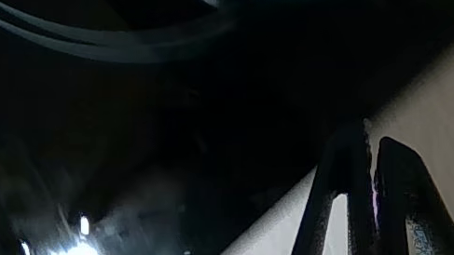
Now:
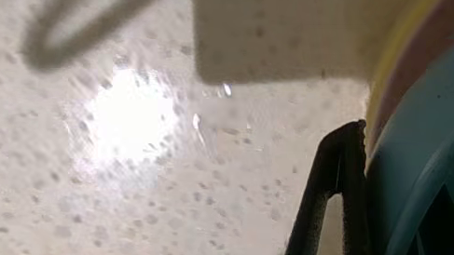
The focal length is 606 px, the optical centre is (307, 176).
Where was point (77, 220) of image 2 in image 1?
out of view
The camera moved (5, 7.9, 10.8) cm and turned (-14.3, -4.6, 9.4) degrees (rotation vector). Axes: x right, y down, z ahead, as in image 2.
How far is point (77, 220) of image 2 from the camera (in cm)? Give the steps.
In image 1: out of view, so can't triangulate
Depth: about 20.0 cm
